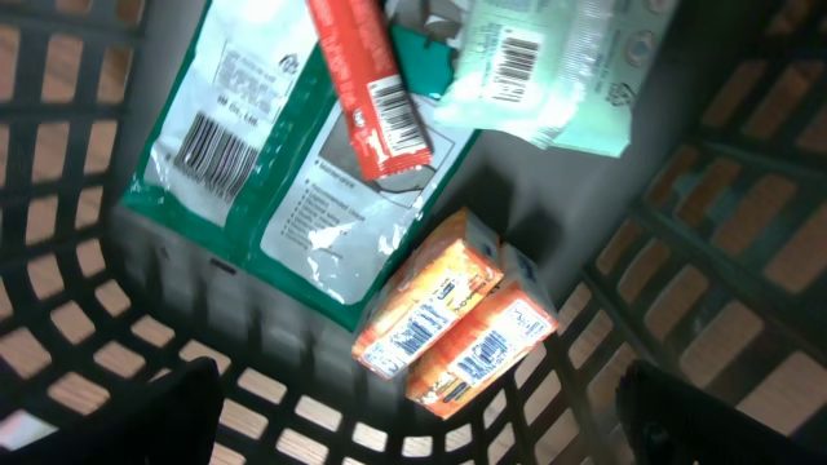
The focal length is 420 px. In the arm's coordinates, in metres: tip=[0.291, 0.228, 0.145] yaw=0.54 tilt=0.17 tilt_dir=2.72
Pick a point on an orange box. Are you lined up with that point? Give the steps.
Orange box: pixel (498, 333)
Going straight down, the gripper lands at: (435, 251)
Gap right in the image ≈ 0.028 m
Gap up in the image ≈ -0.034 m
Image right, in the arm's axes = (cos(yaw), sin(yaw)) = (cos(0.54), sin(0.54)) = (0.858, 0.514)
Image up, in the arm's axes = (-sin(yaw), cos(yaw)) = (-0.514, 0.858)
Move = gap right × image right + gap up × image up = 0.028 × (0.858, 0.514) + (-0.034) × (-0.514, 0.858) = (0.042, -0.015) m
Goal = tip + move = (0.291, 0.228) + (0.042, -0.015) = (0.333, 0.213) m
Length of the move = √(0.042² + (-0.015)²) = 0.045 m
Lined up (within 0.02 m)? 0.045 ≥ 0.02, so no
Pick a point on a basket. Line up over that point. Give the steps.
Basket: pixel (695, 297)
Going straight down, the gripper lands at: (435, 251)
Gap right in the image ≈ 0.088 m
Gap up in the image ≈ 0.000 m
Image right, in the arm's axes = (cos(yaw), sin(yaw)) = (cos(0.54), sin(0.54)) = (0.858, 0.514)
Image up, in the arm's axes = (-sin(yaw), cos(yaw)) = (-0.514, 0.858)
Move = gap right × image right + gap up × image up = 0.088 × (0.858, 0.514) + 0.000 × (-0.514, 0.858) = (0.076, 0.045) m
Goal = tip + move = (0.291, 0.228) + (0.076, 0.045) = (0.367, 0.273) m
Length of the move = √(0.076² + 0.045²) = 0.088 m
Lined up before moving (within 0.02 m)? 0.088 ≥ 0.02, so no
